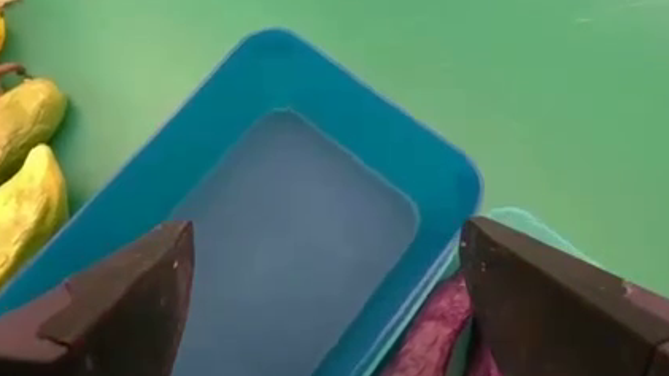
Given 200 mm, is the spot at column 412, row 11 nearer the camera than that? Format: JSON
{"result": false}

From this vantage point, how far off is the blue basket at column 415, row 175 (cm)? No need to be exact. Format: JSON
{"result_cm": 27}

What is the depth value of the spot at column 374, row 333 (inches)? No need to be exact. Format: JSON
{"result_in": 10}

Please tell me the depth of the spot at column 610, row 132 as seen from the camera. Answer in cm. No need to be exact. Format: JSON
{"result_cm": 31}

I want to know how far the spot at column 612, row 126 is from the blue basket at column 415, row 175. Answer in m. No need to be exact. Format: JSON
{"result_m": 0.13}

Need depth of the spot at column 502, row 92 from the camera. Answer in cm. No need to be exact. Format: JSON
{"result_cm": 32}

